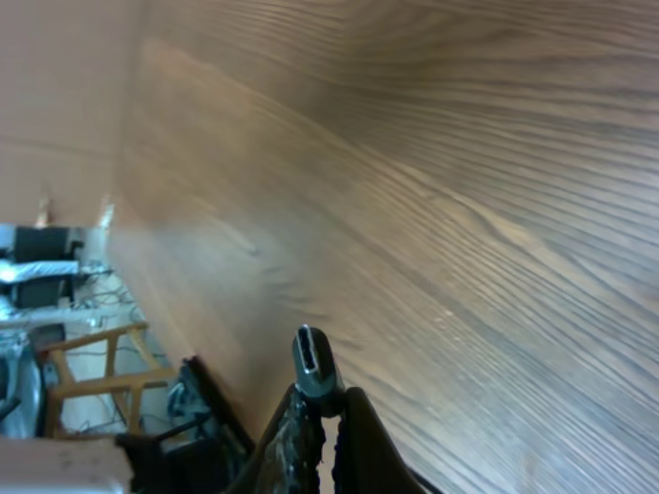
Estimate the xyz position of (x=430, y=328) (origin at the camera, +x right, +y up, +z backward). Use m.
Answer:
(0.080, -0.065, -0.352)

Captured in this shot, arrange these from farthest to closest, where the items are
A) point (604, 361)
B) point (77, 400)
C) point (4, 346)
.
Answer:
1. point (4, 346)
2. point (77, 400)
3. point (604, 361)

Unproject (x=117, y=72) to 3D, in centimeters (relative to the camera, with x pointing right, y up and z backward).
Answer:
(-36.0, 29.8, -75.9)

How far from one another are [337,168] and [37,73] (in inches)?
22.41

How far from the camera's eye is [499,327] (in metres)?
0.312

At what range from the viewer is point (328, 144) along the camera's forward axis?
0.432 metres

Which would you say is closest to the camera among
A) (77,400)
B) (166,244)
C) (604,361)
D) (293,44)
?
(604,361)

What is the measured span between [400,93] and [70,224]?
0.714 m

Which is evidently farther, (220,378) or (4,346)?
(4,346)

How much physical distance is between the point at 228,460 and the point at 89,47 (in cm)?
66.1

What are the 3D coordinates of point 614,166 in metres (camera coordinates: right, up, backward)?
(0.170, 0.048, -0.260)

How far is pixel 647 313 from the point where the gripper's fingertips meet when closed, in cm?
23.6

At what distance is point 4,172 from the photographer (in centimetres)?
73.1

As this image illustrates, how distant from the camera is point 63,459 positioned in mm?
361

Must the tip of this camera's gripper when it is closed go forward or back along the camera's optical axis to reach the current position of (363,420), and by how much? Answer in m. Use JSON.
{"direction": "back", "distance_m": 0.021}

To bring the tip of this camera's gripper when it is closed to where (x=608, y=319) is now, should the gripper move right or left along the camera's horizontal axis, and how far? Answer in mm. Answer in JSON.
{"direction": "right", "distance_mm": 166}

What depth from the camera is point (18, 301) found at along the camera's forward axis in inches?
117.11

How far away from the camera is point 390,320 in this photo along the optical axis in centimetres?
38.0

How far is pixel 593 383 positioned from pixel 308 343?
253 mm

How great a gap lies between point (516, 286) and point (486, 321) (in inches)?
1.38

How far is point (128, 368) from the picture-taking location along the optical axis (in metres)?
2.136

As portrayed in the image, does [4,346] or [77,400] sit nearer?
[77,400]

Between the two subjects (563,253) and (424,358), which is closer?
(563,253)

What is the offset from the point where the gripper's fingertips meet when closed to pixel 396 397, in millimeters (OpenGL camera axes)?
(55, -93, -282)

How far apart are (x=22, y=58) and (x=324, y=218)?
22.82 inches

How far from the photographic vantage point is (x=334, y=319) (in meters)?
0.430

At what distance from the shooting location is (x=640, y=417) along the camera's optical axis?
251 millimetres
